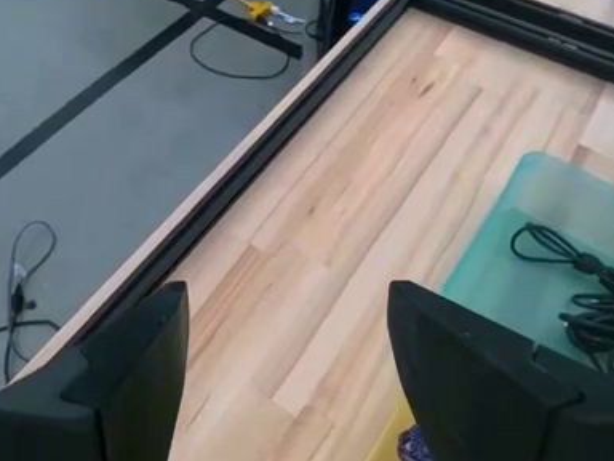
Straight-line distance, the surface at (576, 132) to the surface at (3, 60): 192.8 centimetres.
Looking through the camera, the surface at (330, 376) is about 41.6 centimetres away.
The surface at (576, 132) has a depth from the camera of 58.5 centimetres.
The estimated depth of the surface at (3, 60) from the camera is 178.6 centimetres.
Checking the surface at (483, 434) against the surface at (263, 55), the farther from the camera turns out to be the surface at (263, 55).
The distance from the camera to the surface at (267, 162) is 52.5 centimetres.
